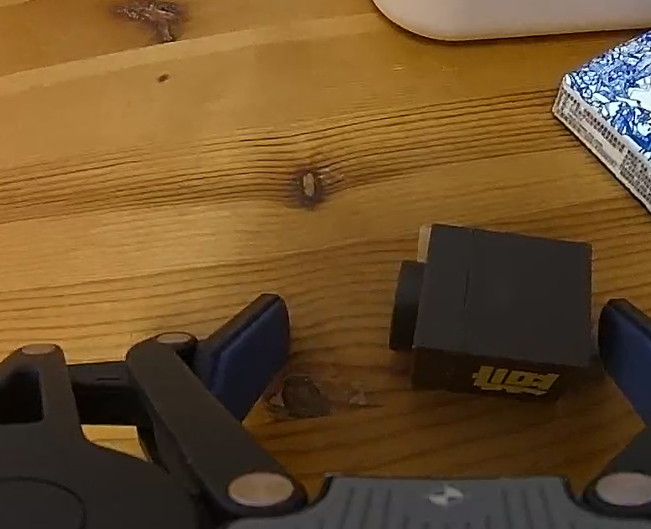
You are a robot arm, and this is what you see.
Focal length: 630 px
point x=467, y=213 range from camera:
7 inches
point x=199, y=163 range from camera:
8 inches
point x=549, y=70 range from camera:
8 inches
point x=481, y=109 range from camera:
8 inches
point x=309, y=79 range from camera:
8 inches
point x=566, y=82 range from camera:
7 inches
